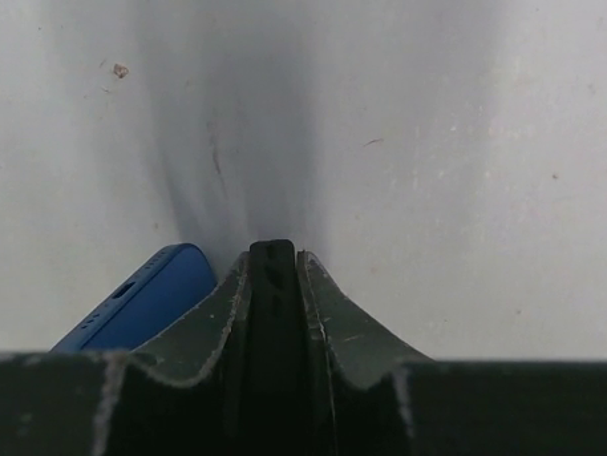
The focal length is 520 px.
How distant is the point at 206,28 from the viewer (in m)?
0.135

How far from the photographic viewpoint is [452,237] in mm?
157

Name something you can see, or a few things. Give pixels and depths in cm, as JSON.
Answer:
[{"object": "flat black phone", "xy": [272, 282], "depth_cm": 12.1}]

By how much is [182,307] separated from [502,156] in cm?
9.8

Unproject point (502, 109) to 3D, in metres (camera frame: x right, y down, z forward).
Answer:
(0.054, -0.032, 0.142)

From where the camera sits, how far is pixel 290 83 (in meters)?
0.140

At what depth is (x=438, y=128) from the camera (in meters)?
0.145

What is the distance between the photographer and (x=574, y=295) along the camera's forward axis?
0.539 feet

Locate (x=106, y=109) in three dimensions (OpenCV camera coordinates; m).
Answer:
(-0.056, -0.034, 0.144)

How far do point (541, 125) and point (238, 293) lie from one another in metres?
0.096

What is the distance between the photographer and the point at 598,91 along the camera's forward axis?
5.52 inches

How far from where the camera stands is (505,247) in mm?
158

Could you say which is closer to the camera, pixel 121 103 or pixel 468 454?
pixel 468 454

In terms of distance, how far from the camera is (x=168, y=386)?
0.136 ft

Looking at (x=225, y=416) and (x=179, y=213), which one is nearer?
(x=225, y=416)

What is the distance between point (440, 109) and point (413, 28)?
23mm

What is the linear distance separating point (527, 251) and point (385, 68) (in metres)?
0.070

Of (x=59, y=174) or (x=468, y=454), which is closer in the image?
(x=468, y=454)
